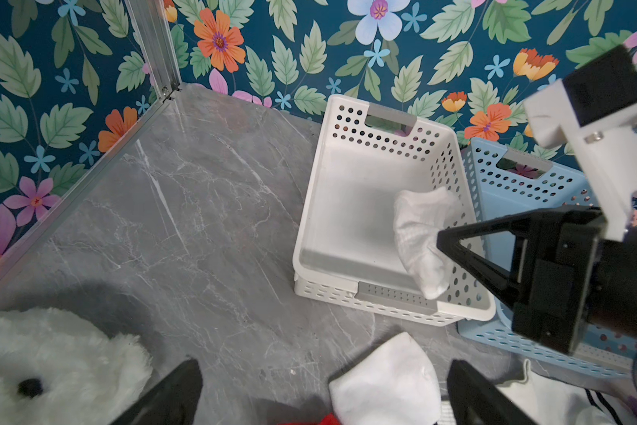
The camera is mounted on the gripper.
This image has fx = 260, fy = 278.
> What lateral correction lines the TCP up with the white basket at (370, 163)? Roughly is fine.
7 centimetres right
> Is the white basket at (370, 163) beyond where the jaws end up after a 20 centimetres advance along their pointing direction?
yes
